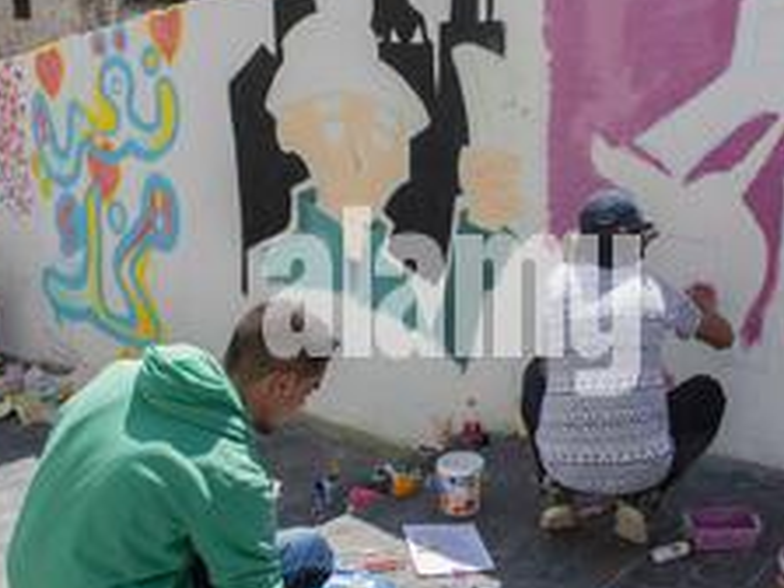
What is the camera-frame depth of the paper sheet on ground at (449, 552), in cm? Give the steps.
Opposite edges: (407, 555), (490, 552)
Physical size across the line of sight ≈ 32.2 cm
Size in pixels = √((490 - 407)² + (555 - 552)²) = 83 px
Focal length ≈ 1090 px
Depth = focal length × physical size / size in pixels = 1090 × 32.2 / 83 = 422.9 cm
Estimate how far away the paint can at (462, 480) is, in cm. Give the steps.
Opposite edges: (459, 450), (459, 519)
Physical size across the line of sight ≈ 28.9 cm
Size in pixels = 519 - 450 = 69 px
Depth = focal length × physical size / size in pixels = 1090 × 28.9 / 69 = 456.5 cm
